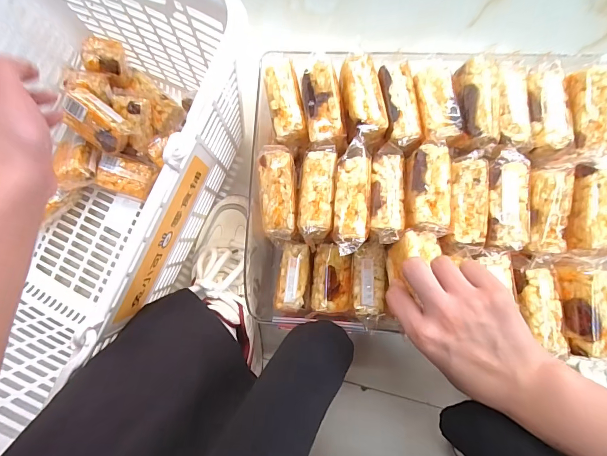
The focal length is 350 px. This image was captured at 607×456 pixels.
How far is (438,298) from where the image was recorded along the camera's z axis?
0.260m

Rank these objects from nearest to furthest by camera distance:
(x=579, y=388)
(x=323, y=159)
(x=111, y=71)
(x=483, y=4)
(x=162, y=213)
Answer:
(x=579, y=388)
(x=162, y=213)
(x=323, y=159)
(x=111, y=71)
(x=483, y=4)

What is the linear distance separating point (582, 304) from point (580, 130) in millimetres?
157

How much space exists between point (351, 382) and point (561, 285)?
27.1 cm

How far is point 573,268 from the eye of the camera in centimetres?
33.0

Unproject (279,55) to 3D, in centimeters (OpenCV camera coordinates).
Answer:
(-2.5, -17.5, 35.8)

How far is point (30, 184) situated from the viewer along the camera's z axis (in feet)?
0.800

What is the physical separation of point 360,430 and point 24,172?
1.556ft

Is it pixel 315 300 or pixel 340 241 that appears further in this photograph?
pixel 315 300

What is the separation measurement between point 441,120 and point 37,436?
37.2cm

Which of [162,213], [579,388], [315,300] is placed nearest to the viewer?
[579,388]

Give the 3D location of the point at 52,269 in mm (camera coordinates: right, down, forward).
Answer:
(-364, 59, 492)

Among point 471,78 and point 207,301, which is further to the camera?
point 207,301

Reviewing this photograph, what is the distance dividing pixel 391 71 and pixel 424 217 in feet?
0.485

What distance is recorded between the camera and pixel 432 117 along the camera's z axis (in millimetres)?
340

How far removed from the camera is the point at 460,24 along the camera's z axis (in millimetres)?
510

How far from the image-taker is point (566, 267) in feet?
1.096

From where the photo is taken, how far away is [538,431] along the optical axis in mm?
243

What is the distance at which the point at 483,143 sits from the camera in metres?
0.330

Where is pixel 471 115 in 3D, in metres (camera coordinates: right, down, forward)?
(0.155, -0.104, 0.338)

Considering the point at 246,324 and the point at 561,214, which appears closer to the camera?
the point at 561,214

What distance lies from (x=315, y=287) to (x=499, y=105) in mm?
255

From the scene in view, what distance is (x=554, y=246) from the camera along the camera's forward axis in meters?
0.333
